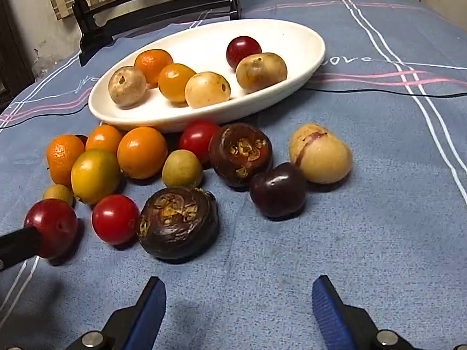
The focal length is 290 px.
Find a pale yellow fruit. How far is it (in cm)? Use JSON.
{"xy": [319, 154], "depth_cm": 15.3}
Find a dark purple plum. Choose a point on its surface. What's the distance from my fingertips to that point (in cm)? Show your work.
Where the fingertips would meet: pixel (243, 287), depth ≈ 12.9 cm
Dark purple plum: pixel (277, 189), depth ≈ 15.2 cm
Forward = object depth − fingertip depth = 15.2 − 12.9 = 2.3 cm
Right of the fingertips ≈ 1.8 cm
Down from the fingertips ≈ -4.6 cm
Total distance = √(forward² + right² + down²) = √(2.3² + 1.8² + (-4.6)²) = 5.4 cm
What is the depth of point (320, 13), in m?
0.394
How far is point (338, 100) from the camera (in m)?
0.226
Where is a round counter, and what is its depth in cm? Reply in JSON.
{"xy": [455, 202], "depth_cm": 14.3}
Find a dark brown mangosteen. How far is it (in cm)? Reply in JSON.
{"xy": [178, 222], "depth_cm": 14.6}
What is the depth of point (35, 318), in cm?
14.3
